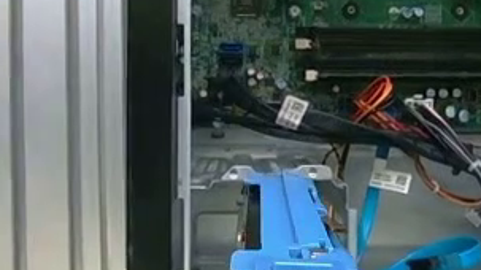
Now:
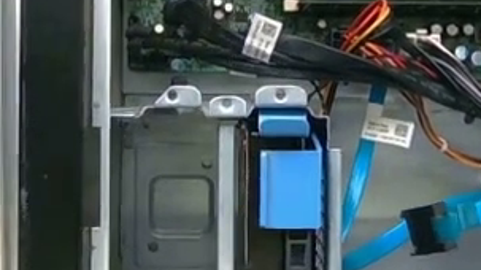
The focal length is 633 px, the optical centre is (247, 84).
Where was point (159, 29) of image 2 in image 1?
[203, 94]
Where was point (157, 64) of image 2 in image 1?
[202, 122]
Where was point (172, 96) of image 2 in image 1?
[233, 173]
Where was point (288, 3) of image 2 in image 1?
[309, 74]
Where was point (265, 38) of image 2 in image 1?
[295, 113]
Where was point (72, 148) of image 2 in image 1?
[164, 215]
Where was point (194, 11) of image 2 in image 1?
[236, 87]
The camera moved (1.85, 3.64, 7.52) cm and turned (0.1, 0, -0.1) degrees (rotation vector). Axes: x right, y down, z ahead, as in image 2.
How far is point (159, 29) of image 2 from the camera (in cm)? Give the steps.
Same point in image 1: (203, 94)
Lens distortion: small
With the camera's turn undone = (203, 94) rotated by (-0.1, 0, 0.1) degrees = (203, 95)
Disparity in y = 95 - 29 = 66 px
Pixels from centre = 95 - 84 = 11 px
Depth = (focal length · move down - pixels from centre · move ahead) / disparity = (633 · 3.64 - 11 · 7.52) / 66 = (2304.12 - 82.72) / 66 = 2221.4 / 66 = 33.7 cm
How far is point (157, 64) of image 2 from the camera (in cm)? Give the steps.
Same point in image 1: (202, 122)
Lens distortion: small
With the camera's turn undone = (202, 122) rotated by (-0.1, 0, 0.1) degrees = (202, 123)
Disparity in y = 123 - 64 = 59 px
Pixels from centre = 123 - 84 = 39 px
Depth = (focal length · move down - pixels from centre · move ahead) / disparity = (633 · 3.64 - 39 · 7.52) / 59 = (2304.12 - 293.28) / 59 = 2010.84 / 59 = 34.1 cm
